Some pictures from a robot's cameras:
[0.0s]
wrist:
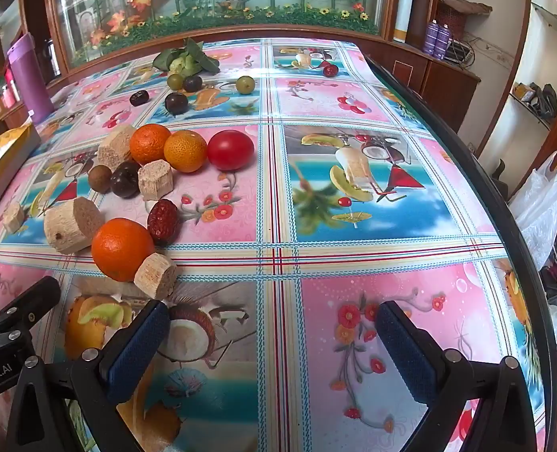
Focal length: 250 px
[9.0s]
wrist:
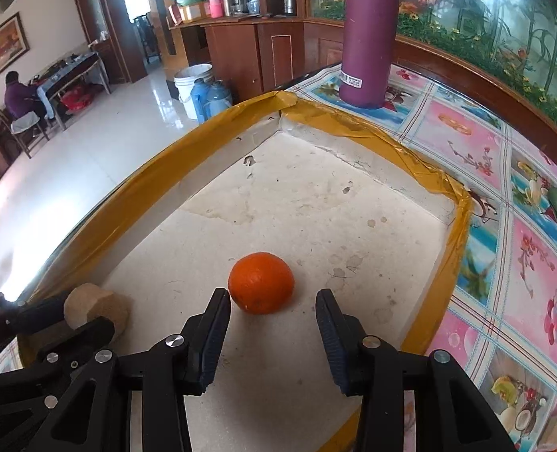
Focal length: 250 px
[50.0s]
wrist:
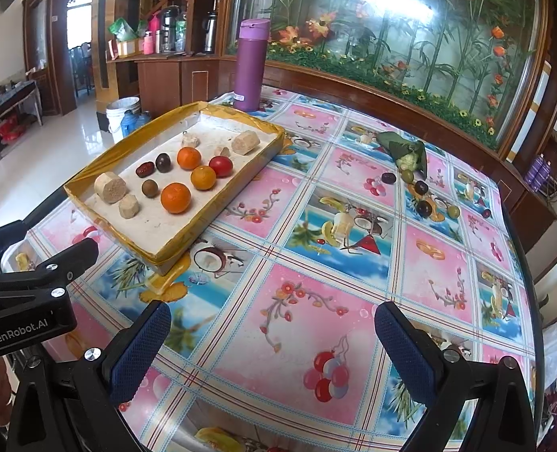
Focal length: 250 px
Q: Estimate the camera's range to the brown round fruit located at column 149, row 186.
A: roughly 10.7 inches
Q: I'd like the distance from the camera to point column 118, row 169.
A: roughly 11.7 inches
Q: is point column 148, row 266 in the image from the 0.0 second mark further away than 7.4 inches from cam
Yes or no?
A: no
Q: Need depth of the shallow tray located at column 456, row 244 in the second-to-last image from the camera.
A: roughly 4.7 inches
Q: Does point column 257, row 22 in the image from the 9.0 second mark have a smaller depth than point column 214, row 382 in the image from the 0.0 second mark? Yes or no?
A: no
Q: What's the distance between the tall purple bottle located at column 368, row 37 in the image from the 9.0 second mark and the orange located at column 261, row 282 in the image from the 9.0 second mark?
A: roughly 10.8 inches
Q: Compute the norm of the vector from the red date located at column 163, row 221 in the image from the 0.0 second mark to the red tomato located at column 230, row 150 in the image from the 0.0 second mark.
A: roughly 2.6 inches
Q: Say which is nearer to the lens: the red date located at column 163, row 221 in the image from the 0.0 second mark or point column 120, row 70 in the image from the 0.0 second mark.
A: the red date located at column 163, row 221 in the image from the 0.0 second mark
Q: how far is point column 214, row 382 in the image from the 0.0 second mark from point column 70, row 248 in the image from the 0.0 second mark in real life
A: roughly 4.5 inches
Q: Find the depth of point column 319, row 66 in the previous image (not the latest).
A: roughly 43.0 inches
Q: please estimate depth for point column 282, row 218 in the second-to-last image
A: roughly 6.9 inches
